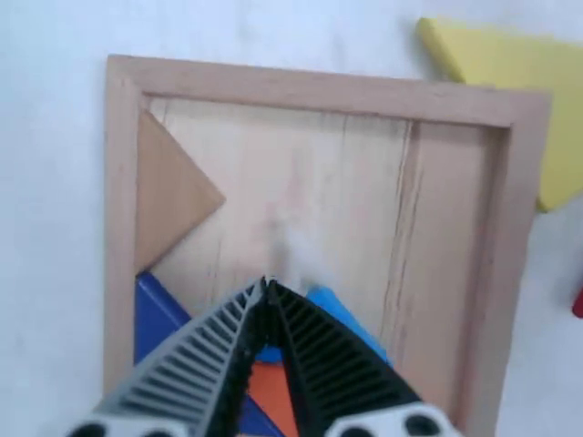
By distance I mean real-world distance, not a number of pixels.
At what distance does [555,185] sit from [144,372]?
0.420 feet

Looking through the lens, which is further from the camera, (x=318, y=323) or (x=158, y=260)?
(x=158, y=260)

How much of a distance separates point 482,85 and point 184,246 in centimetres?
10.7

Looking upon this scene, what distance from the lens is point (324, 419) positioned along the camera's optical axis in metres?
0.081

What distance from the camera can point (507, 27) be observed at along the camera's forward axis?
128 mm

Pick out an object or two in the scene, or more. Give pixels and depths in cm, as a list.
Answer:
- wooden tray (319, 90): 12.9 cm

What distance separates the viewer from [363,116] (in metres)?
0.130

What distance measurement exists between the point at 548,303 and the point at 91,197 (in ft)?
0.510

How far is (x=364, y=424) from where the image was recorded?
0.076m

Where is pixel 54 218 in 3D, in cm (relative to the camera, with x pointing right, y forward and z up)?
(-8.0, 14.0, 0.1)

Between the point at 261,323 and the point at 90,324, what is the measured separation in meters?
0.065

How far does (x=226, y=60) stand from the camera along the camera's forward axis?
0.435ft

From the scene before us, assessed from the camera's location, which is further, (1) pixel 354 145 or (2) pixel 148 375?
(1) pixel 354 145

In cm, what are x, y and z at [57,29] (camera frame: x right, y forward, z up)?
(-7.6, 13.4, 6.2)

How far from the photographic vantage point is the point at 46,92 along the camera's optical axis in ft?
0.446

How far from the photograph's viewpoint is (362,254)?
13.5cm

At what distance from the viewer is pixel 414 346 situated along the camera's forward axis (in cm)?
13.7
